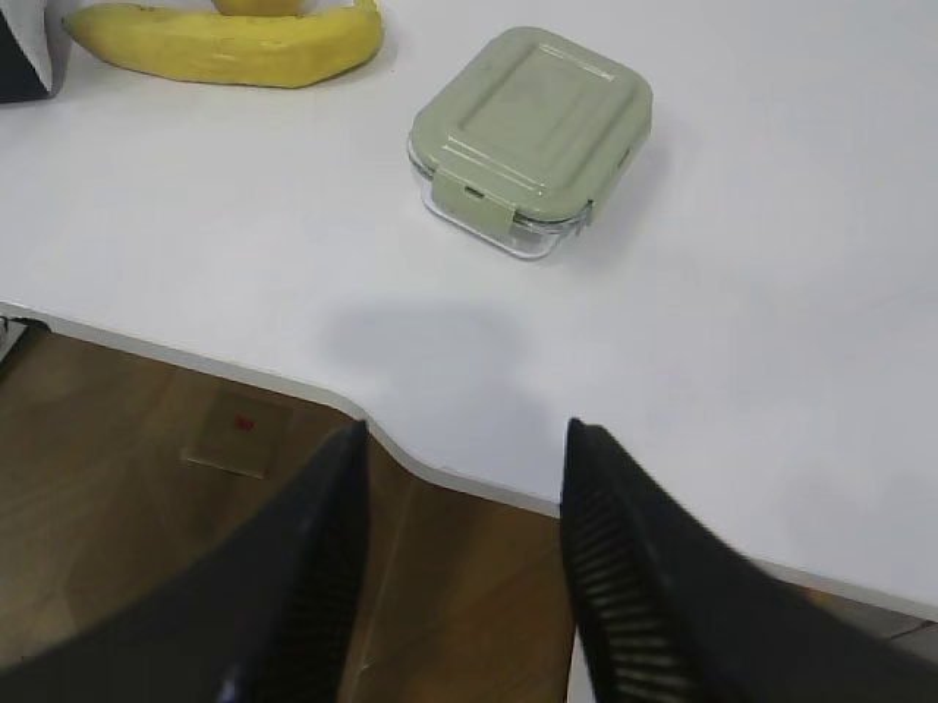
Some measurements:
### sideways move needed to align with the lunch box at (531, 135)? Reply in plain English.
Laterally, the lunch box at (531, 135) lies away from the gripper tips by 4.1 cm right.

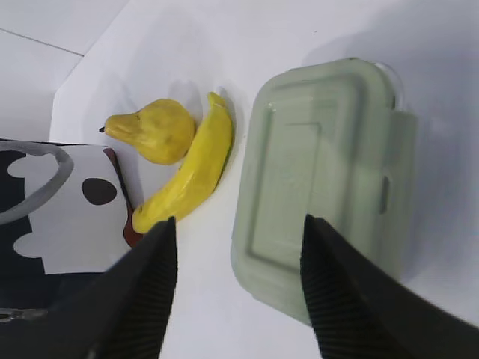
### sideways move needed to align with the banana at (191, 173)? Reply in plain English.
Laterally, the banana at (191, 173) lies away from the gripper tips by 4.0 cm left.

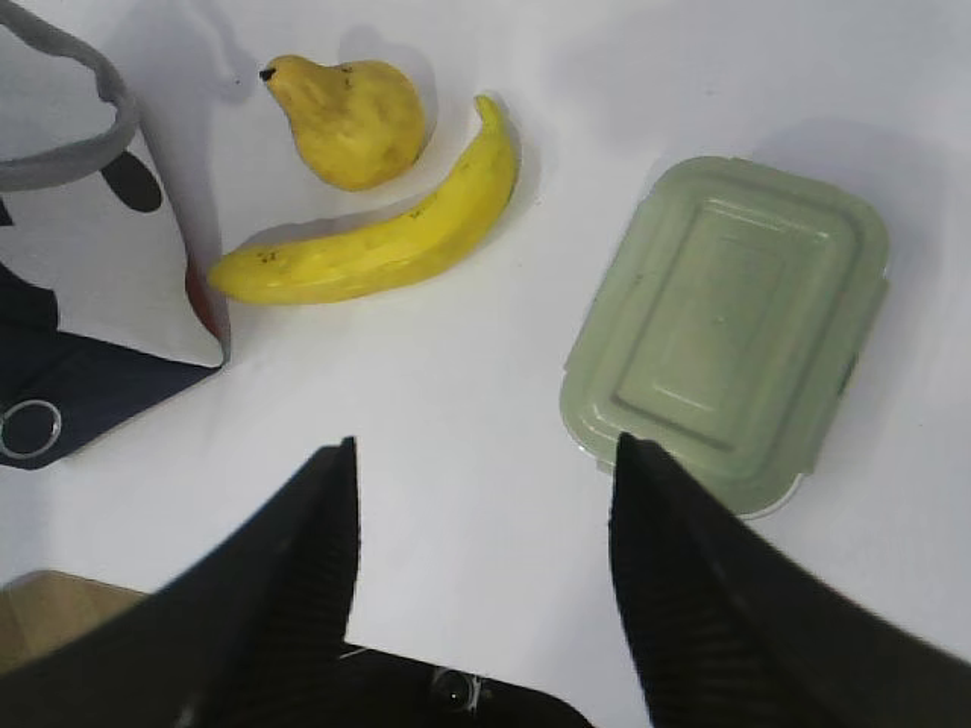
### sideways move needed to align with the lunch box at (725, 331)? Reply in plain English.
Laterally, the lunch box at (725, 331) lies away from the gripper tips by 10.5 cm right.

